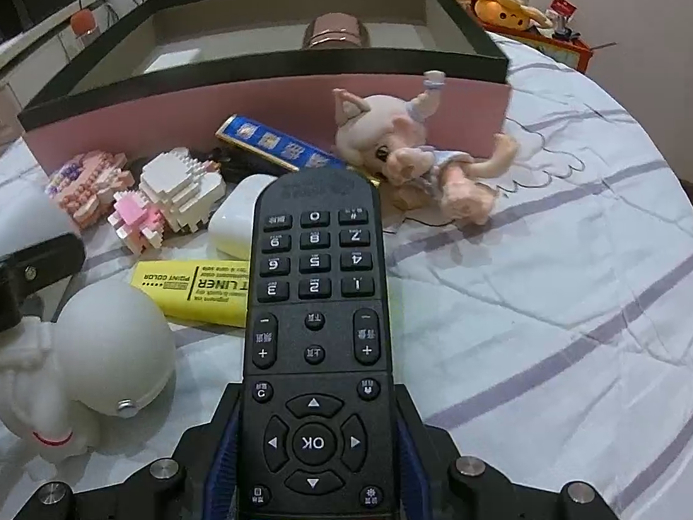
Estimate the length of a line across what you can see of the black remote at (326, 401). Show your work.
Physical size: about 4.1 cm
Edges: (241, 401), (391, 401)
Size in pixels = 391 - 241 = 150 px
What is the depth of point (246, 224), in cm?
15.1
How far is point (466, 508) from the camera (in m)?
0.067
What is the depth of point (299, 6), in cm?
29.7
